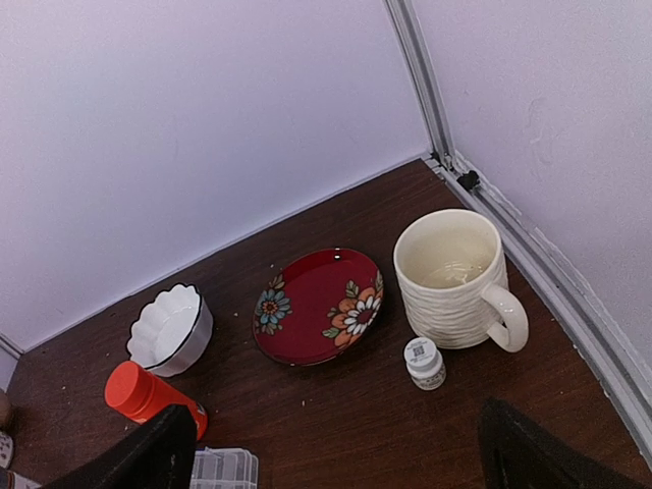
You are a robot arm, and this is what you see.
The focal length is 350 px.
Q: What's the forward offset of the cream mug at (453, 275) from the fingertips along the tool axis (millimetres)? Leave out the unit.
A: 216
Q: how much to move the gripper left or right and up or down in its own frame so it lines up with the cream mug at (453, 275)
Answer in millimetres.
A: 115 to the right and 69 down
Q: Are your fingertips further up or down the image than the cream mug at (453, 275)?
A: down
